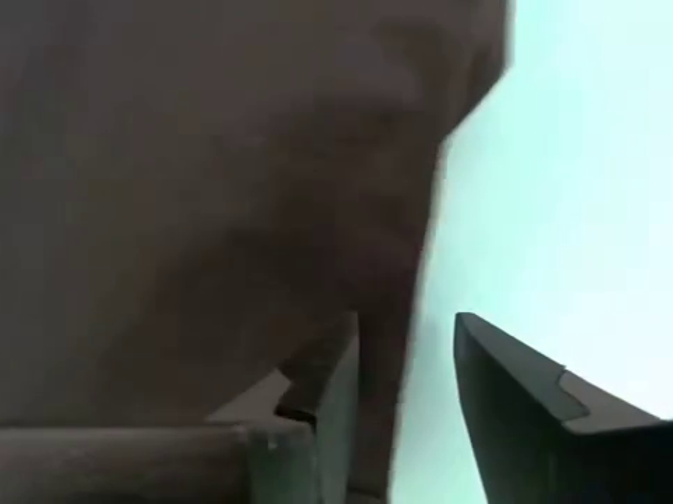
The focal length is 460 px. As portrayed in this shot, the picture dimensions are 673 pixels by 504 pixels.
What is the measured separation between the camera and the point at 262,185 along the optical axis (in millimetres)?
123

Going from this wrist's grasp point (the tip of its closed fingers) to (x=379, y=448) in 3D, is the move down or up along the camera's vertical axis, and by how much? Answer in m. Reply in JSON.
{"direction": "down", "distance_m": 0.035}

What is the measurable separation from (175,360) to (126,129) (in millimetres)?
62

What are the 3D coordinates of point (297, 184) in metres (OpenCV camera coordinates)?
(-0.010, -0.018, 0.123)

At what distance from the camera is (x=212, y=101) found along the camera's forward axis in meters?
0.122

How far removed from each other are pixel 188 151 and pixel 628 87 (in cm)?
13.1

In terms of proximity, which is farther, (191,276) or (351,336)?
(191,276)

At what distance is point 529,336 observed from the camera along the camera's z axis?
133 millimetres

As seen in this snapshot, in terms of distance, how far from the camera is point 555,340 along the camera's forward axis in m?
0.133

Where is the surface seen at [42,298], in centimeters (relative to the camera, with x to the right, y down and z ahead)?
(-7.6, 1.2, 12.1)

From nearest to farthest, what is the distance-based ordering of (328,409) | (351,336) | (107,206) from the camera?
(328,409) < (351,336) < (107,206)

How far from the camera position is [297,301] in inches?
4.85

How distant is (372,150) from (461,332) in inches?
2.18

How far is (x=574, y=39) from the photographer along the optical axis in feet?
0.432

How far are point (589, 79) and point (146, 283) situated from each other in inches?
5.52

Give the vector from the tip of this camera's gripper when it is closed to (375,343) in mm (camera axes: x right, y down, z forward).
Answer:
(-6, 6, 16)

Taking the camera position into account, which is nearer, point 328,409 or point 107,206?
point 328,409

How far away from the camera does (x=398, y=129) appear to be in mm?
123

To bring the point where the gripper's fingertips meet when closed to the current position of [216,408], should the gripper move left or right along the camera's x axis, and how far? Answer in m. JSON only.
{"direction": "left", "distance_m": 0.049}

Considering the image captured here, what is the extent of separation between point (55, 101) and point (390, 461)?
0.131 metres

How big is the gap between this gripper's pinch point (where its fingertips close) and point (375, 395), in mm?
27

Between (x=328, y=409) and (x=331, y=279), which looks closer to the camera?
(x=328, y=409)

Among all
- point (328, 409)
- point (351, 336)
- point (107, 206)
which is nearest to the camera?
point (328, 409)

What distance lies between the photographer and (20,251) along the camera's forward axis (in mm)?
120

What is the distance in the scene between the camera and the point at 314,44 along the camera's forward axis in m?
0.123

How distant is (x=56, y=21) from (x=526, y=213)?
0.450ft

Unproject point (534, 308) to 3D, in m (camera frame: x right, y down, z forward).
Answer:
(0.060, 0.017, 0.133)
